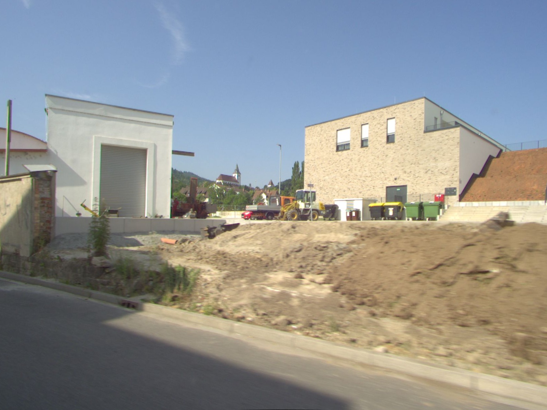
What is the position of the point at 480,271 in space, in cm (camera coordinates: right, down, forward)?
(306, 94, 487)

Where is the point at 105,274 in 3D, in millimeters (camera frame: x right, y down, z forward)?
(-3544, 1408, 7135)

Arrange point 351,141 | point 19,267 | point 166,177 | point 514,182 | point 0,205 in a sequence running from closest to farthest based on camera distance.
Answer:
1. point 19,267
2. point 0,205
3. point 166,177
4. point 514,182
5. point 351,141

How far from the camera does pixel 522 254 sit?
474 centimetres

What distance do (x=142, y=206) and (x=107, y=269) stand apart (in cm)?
1299

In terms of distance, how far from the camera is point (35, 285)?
25.4 feet

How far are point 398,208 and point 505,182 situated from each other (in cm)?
1003

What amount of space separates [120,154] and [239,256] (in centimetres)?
1384

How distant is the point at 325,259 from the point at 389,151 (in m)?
28.7

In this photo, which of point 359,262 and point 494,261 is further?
point 359,262

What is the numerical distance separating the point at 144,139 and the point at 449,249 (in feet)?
57.4

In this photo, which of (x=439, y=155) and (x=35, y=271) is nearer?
(x=35, y=271)

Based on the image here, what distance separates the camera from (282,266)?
7.78 metres

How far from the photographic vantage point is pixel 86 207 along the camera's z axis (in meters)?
17.3

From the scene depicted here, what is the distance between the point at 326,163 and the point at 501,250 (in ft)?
116

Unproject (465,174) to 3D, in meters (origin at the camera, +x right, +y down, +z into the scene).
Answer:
(17.13, -2.60, 29.63)

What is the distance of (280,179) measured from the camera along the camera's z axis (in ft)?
123

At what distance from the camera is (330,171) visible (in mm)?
39115

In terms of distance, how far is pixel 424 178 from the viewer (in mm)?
30904

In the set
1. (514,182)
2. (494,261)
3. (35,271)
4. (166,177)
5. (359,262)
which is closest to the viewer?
(494,261)

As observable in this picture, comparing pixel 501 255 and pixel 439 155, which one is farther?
pixel 439 155

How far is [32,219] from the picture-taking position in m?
8.79

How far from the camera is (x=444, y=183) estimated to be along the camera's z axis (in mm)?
29564
